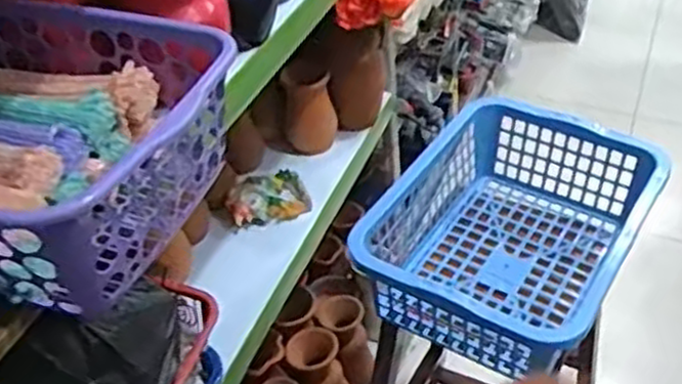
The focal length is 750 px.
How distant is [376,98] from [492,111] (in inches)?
17.01

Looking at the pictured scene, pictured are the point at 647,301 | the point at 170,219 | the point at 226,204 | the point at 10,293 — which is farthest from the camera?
the point at 647,301

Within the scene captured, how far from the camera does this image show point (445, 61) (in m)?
2.303

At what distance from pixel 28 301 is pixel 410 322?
0.501 m

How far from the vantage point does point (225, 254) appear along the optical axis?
4.335ft

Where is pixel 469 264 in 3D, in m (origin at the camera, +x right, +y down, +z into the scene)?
(0.193, 0.109, 1.102)

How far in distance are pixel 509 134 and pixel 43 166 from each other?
0.726 meters

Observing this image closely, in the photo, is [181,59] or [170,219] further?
[181,59]

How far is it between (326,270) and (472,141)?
681 millimetres

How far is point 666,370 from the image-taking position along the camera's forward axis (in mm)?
2230

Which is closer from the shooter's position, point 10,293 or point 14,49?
point 10,293

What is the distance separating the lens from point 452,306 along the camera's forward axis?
87.1 cm

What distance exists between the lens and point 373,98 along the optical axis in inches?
61.56

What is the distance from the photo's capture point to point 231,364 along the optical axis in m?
1.149

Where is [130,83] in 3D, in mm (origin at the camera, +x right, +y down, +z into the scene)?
(-218, -112, 809)

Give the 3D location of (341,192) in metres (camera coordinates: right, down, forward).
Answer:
(0.003, 0.002, 1.485)

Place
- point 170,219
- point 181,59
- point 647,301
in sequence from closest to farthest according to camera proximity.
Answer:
point 170,219, point 181,59, point 647,301

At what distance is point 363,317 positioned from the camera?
5.257ft

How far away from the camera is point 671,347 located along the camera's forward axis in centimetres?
223.4

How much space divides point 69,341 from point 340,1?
0.752 m

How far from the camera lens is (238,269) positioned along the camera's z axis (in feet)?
4.235

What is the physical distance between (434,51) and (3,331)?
1.620 m
